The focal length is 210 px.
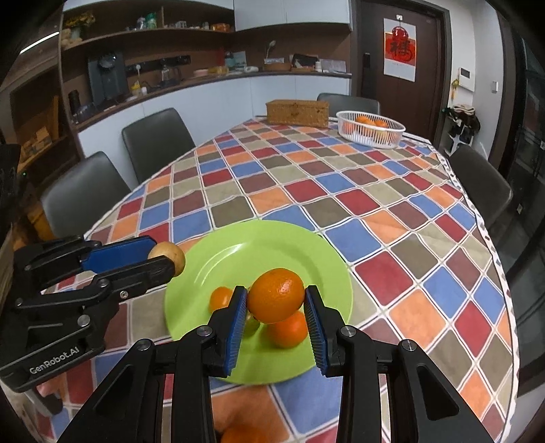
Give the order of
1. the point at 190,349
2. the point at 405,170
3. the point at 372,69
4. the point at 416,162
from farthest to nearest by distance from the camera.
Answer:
the point at 372,69 > the point at 416,162 > the point at 405,170 > the point at 190,349

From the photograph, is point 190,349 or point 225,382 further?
point 225,382

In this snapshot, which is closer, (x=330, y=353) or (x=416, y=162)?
(x=330, y=353)

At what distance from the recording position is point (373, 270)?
10.25 inches

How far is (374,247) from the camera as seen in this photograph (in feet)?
0.949

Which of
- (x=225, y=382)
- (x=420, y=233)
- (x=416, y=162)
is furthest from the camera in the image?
(x=416, y=162)

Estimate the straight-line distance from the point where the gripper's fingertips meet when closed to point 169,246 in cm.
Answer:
8.0

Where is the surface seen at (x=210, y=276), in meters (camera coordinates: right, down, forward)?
(-0.084, 0.054, 0.260)

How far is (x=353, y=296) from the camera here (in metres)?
0.235

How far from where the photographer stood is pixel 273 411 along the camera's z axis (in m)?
0.146

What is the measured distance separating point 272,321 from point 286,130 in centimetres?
75.8

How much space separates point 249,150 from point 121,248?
533mm

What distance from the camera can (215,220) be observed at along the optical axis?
351mm

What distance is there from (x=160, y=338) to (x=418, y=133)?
98.59 inches

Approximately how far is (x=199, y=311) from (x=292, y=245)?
148mm

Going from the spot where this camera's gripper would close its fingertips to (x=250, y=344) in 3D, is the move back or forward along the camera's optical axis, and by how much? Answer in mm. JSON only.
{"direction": "forward", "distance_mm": 65}

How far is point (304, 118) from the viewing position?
2.439 feet

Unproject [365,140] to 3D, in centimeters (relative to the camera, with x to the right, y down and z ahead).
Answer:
(30.3, -31.9, 61.4)

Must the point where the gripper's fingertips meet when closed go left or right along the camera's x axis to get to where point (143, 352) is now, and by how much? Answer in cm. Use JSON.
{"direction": "left", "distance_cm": 4.9}

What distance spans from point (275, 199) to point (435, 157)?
65.7 cm

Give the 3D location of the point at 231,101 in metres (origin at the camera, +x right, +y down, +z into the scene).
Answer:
(-0.357, -1.068, 1.411)

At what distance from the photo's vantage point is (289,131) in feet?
2.352

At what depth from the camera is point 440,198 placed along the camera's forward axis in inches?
15.05

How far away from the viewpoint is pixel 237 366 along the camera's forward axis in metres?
0.169

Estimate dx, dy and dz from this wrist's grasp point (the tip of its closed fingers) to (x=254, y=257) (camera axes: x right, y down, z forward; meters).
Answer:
(-0.030, -0.006, 0.151)

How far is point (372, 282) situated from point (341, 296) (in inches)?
2.39

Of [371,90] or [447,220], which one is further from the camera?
[371,90]
